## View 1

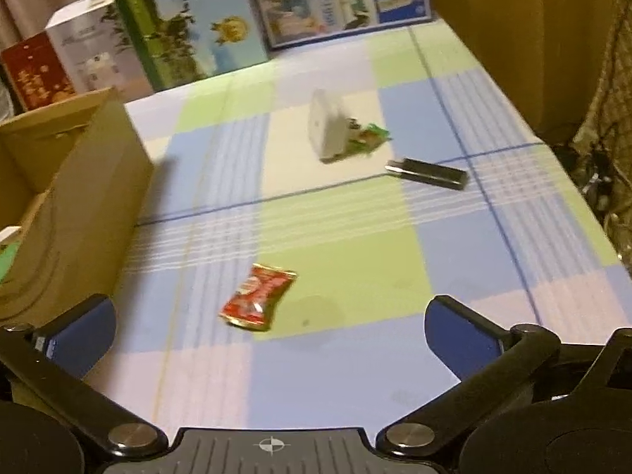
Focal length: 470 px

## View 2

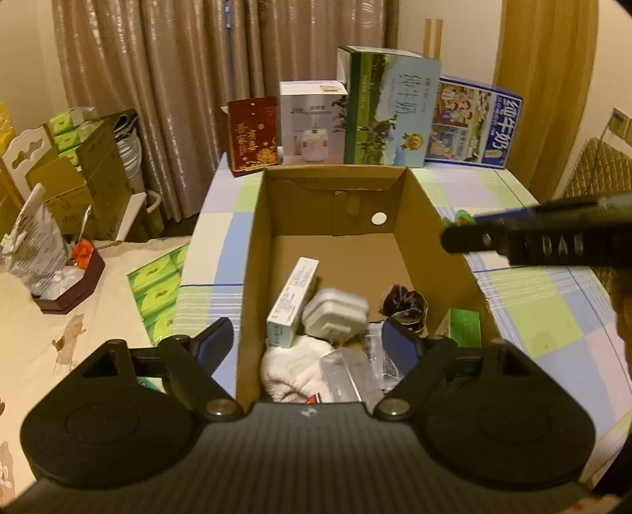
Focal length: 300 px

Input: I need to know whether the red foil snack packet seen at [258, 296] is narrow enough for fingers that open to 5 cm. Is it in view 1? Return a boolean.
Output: true
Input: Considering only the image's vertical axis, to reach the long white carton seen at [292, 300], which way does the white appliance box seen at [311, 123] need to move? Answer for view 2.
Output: down
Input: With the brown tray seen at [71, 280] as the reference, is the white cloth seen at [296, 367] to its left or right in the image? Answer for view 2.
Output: right
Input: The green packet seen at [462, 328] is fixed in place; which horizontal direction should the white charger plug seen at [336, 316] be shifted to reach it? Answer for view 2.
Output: right
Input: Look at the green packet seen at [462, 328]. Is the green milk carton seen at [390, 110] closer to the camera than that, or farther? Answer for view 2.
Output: farther
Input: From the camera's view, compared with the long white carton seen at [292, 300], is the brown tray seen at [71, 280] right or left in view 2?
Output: left
